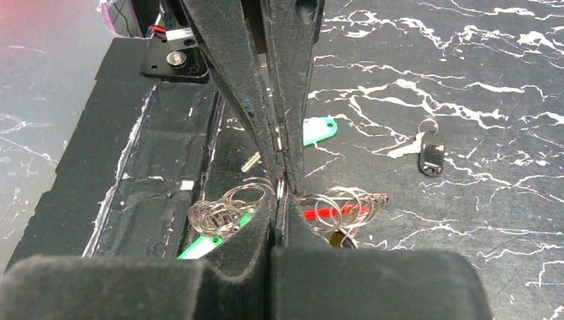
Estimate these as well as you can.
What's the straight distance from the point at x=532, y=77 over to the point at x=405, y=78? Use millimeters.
147

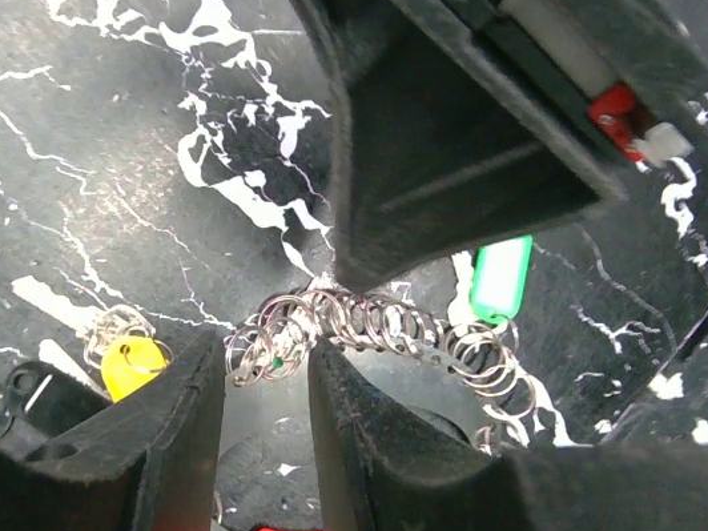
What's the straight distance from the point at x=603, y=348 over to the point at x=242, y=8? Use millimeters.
208

